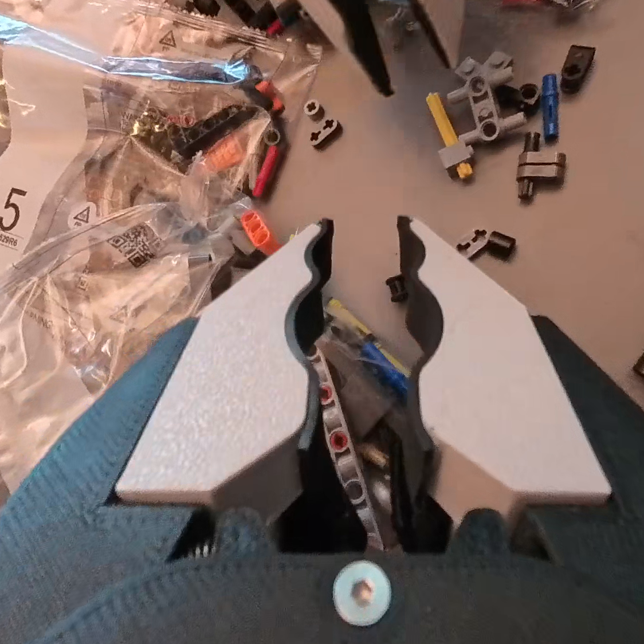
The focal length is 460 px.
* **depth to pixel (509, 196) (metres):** 0.155
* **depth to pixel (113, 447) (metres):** 0.074
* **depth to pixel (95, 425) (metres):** 0.078
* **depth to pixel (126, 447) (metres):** 0.074
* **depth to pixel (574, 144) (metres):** 0.147
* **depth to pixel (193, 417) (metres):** 0.078
